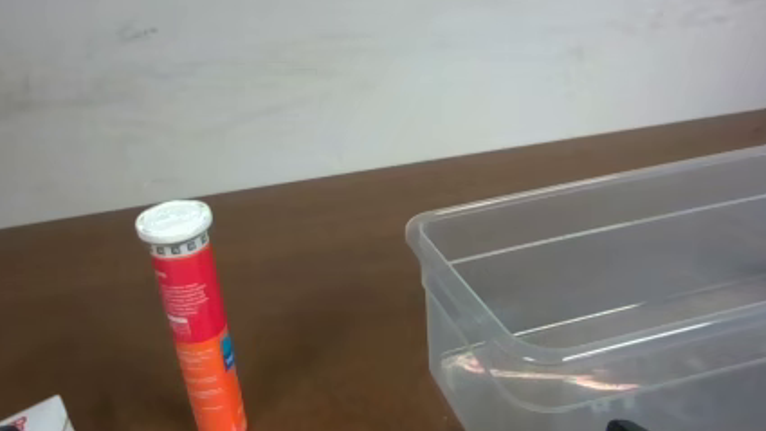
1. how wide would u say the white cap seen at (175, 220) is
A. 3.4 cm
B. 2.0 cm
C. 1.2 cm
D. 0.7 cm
A
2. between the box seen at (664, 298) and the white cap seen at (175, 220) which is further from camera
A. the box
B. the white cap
A
